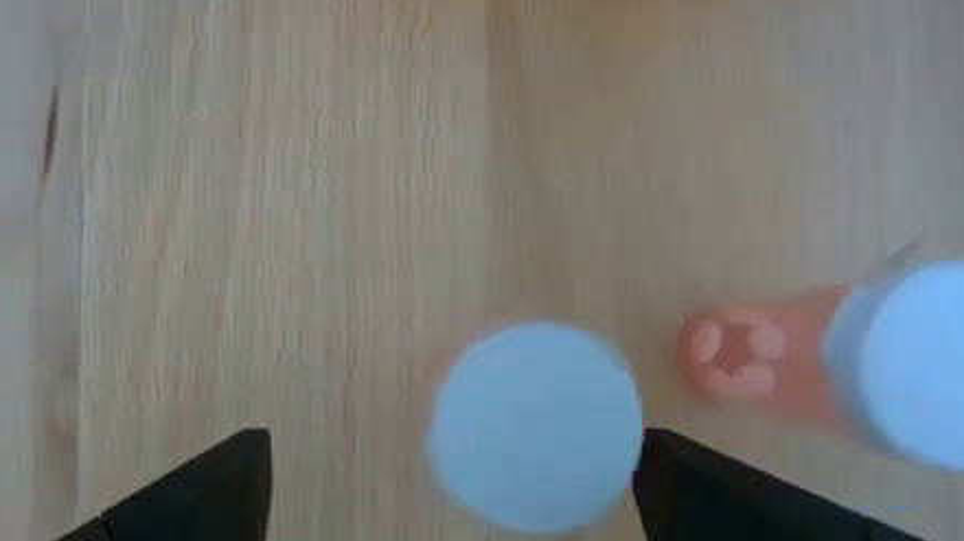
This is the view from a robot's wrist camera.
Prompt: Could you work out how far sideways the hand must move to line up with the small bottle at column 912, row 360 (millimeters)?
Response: Something like 56mm to the right.

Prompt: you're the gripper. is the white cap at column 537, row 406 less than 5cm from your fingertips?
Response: yes

